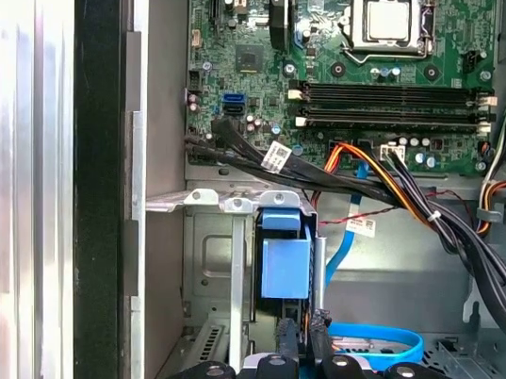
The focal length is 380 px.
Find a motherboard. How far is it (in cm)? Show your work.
Pixel: (367, 53)
Edges: (189, 57), (493, 67)
Span in pixels = √((493 − 189)² + (67 − 57)²) = 304 px
Actual span ≈ 24.2 cm
Depth = focal length × actual span / span in pixels = 380 × 24.2 / 304 = 30.2 cm
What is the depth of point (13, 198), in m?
0.32
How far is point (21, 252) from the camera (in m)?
0.33
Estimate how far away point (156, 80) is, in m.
0.23
